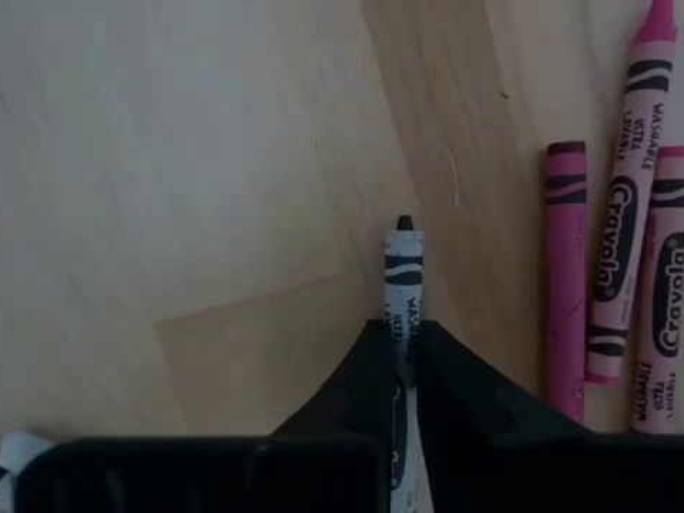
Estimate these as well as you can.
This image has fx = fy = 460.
[request] Quick check: how far is point (47, 344) from point (34, 358), in cm? Leave out the unit.
[reply] 0.5
[request] camera to point (3, 77) distance pls
Give it in cm. Leave out the unit.
[reply] 10.3
[request] Using depth, how far is point (93, 113) from point (322, 131), in cm? Leave out the unit.
[reply] 5.1
[request] Point (47, 344) — depth, in cm? Leave out the unit.
[reply] 10.9
[request] Not the pixel distance, the real one: how far is point (3, 77) from point (563, 127), in cm? Leave out the unit.
[reply] 12.6
[request] Give the depth of point (563, 127) relative to the camera. Give it in cm. Leave out the unit.
[reply] 10.6
